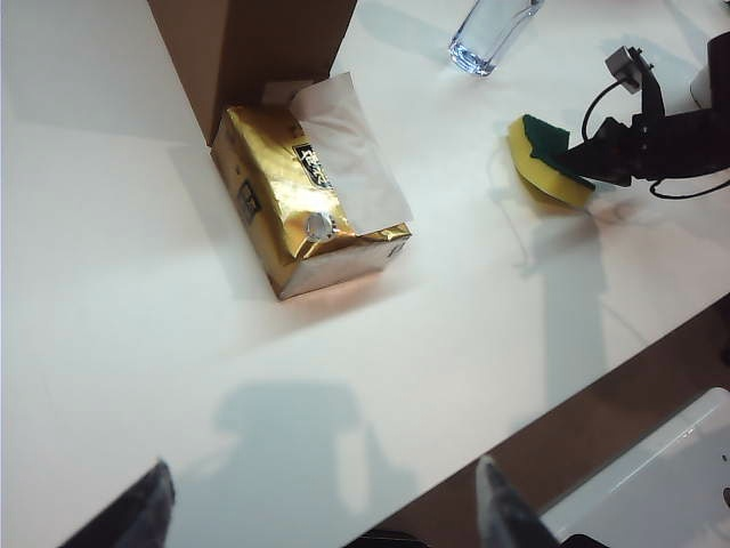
* **lateral move to align with the tissue pack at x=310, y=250:** 3.6 centimeters to the left
* **gripper advance to level with the tissue pack:** 24.4 centimeters
